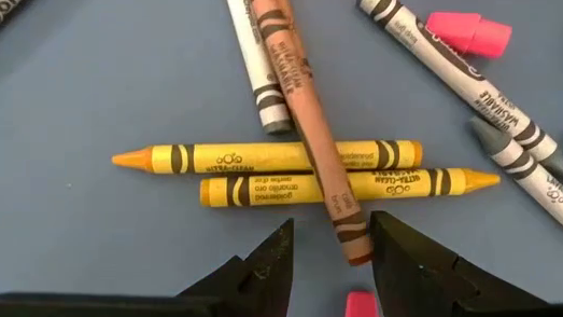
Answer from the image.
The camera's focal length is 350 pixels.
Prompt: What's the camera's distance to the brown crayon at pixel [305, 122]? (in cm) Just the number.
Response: 9.6

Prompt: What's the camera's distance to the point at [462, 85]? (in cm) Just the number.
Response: 10.8

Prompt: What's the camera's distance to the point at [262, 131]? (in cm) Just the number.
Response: 10.9

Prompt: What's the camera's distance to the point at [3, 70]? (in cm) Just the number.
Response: 10.7

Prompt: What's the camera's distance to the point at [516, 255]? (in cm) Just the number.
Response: 11.0

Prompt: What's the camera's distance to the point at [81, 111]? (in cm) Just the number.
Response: 10.7

